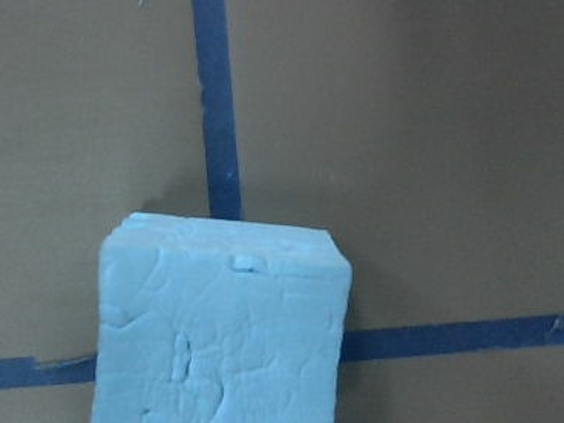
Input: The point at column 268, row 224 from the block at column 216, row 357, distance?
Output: 4.5 centimetres
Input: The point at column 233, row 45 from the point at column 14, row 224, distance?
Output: 7.6 centimetres
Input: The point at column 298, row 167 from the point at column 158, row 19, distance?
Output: 5.3 centimetres
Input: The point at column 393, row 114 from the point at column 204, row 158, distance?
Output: 5.1 centimetres
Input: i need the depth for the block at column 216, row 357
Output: The block at column 216, row 357 sits about 15.4 centimetres away.
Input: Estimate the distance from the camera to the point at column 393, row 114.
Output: 19.0 centimetres.
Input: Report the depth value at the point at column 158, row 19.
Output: About 18.2 centimetres.
